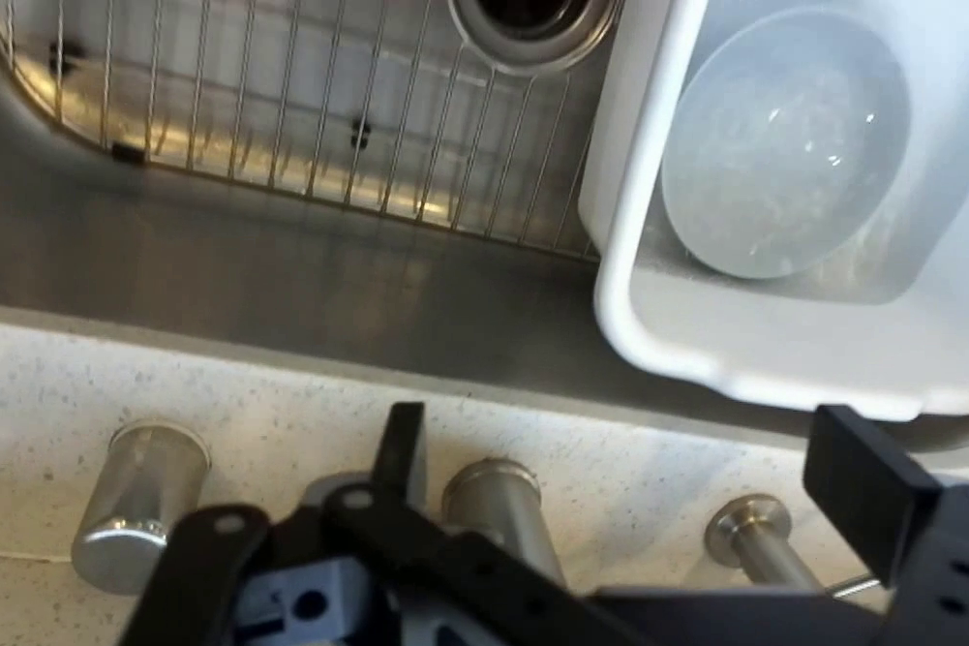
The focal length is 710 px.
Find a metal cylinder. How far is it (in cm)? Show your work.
Pixel: (147, 490)
Edges: (108, 592), (171, 424)
Span in pixels = sqrt((171 - 108)**2 + (592 - 424)**2) = 179 px
True span ~ 7.5 cm
Depth = focal length * true span / span in pixels = 710 * 7.5 / 179 = 29.7 cm
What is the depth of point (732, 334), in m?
0.44
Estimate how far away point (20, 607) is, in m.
0.33
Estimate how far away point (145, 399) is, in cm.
32.6
